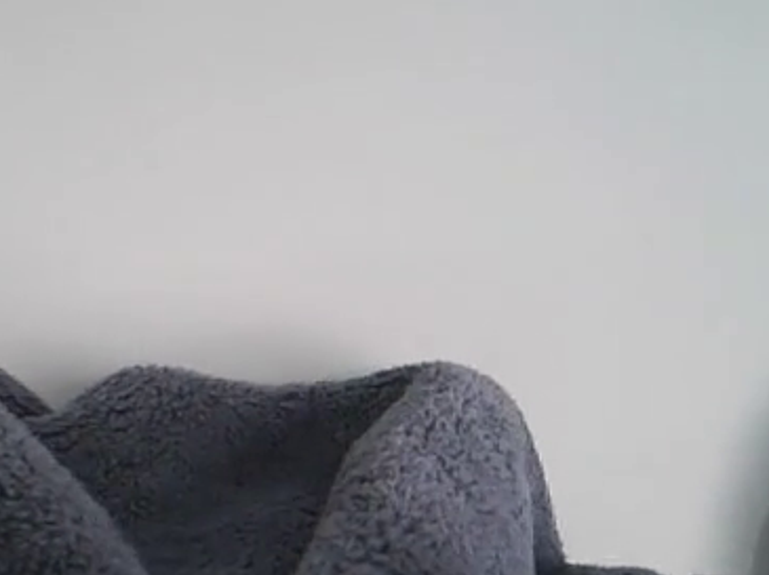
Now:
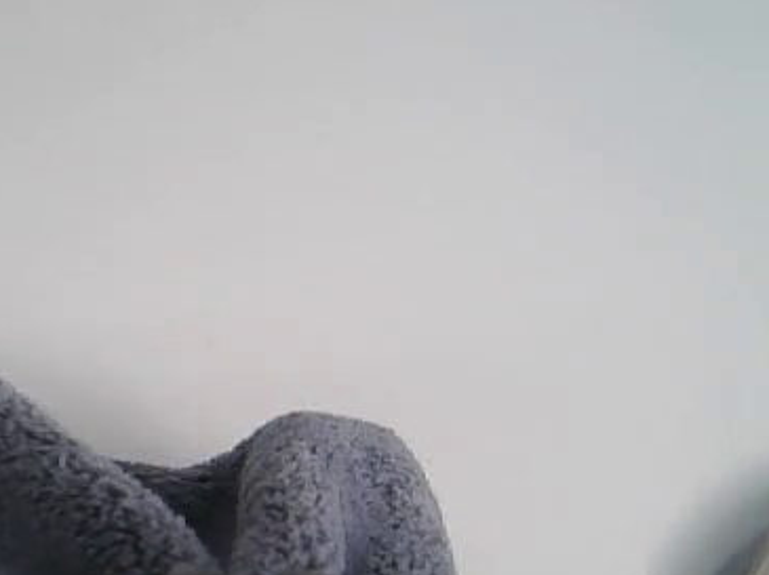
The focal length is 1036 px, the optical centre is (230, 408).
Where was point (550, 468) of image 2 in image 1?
[622, 310]
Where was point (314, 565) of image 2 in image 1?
moved
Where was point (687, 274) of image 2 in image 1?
out of view
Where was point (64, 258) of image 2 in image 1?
[48, 46]
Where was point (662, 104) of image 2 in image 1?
out of view
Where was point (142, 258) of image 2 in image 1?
[142, 50]
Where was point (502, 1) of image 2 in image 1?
out of view
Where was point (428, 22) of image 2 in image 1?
out of view
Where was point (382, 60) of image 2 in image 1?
out of view
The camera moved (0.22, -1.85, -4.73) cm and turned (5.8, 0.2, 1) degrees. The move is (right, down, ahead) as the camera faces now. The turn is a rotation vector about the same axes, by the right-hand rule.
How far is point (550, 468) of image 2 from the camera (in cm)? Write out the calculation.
Match in image 1: (622, 310)
Lens distortion: small
With the camera's turn undone = (622, 310) rotated by (-5.8, -0.2, -1) degrees = (615, 408)
Disparity in x = 615 − 550 = 65 px
Pixels from centre = 615 − 230 = 385 px
Depth = (focal length × move right − pixels from centre × move ahead) / disparity = (1036 × 0.22 − 385 × (-4.73)) / 65 = (227.92 − (-1821.05)) / 65 = 2048.97 / 65 = 31.5 cm
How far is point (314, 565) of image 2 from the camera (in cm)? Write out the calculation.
Match in image 1: it moved, so can't triangulate
Depth by eye ≈ 12.9 cm
